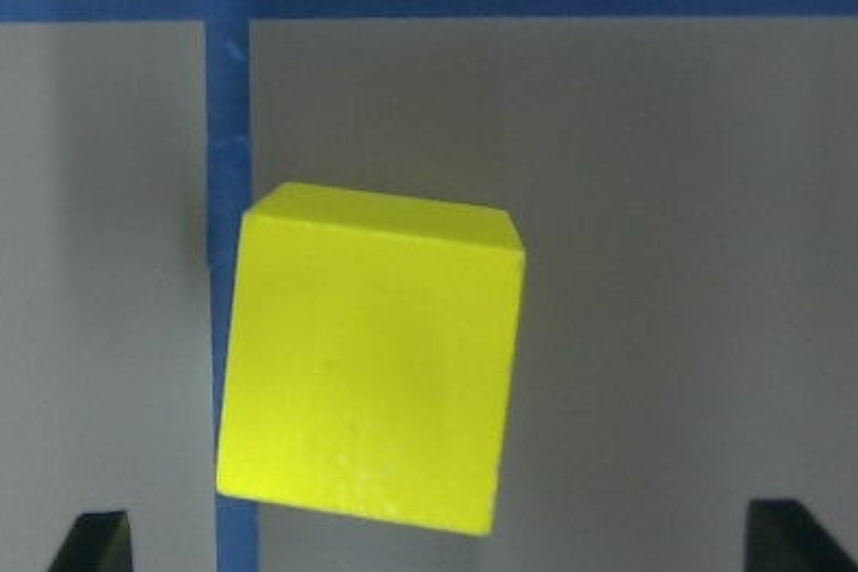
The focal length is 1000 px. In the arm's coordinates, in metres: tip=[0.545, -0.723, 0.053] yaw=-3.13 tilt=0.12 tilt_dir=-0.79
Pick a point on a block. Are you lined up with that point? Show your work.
Block: at (375, 300)
Going straight down, the gripper lands at: (433, 501)
Offset right in the picture ≈ -0.009 m
Offset up in the picture ≈ 0.035 m
Picture right, in the arm's axes = (cos(yaw), sin(yaw)) = (cos(-3.13), sin(-3.13)) = (-1.000, -0.012)
Picture up, in the arm's axes = (-sin(yaw), cos(yaw)) = (0.012, -1.000)
Move = offset right × picture right + offset up × picture up = -0.009 × (-1.000, -0.012) + 0.035 × (0.012, -1.000) = (0.009, -0.035) m
New position = tip + move = (0.545, -0.723) + (0.009, -0.035) = (0.554, -0.758) m
Distance to move = √(0.009² + (-0.035)²) = 0.036 m
Lined up (within 0.02 m)? 0.036 ≥ 0.02, so no
